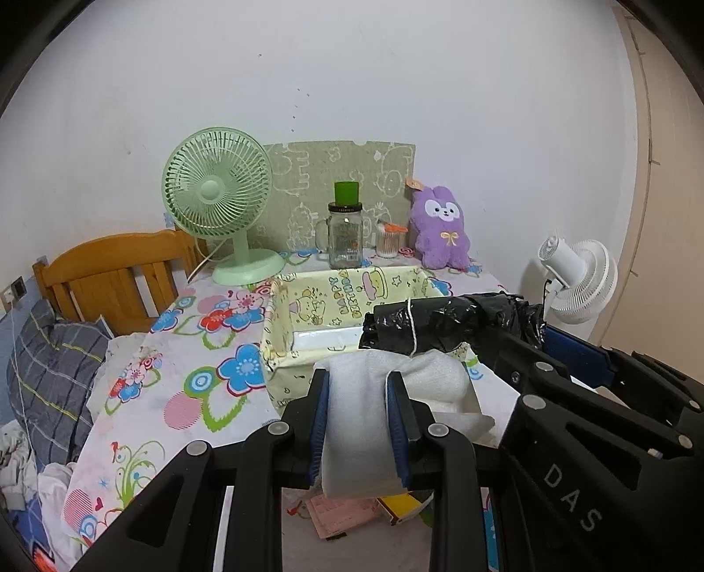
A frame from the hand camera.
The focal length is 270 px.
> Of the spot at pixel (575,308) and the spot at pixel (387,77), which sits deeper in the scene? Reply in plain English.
Ranking the spot at pixel (575,308) and the spot at pixel (387,77) by depth, the farther comes out as the spot at pixel (575,308).
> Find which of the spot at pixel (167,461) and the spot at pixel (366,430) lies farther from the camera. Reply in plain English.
As for the spot at pixel (167,461) and the spot at pixel (366,430), the farther away is the spot at pixel (167,461).
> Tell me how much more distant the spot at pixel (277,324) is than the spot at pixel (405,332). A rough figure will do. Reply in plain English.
Taking the spot at pixel (405,332) as the reference, the spot at pixel (277,324) is farther away by 149 mm.
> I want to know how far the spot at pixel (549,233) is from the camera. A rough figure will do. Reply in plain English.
The camera depth at the spot at pixel (549,233) is 735 mm.
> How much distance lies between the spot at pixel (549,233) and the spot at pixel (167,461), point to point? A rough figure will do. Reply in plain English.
distance from the spot at pixel (549,233) to the spot at pixel (167,461) is roughly 1105 mm
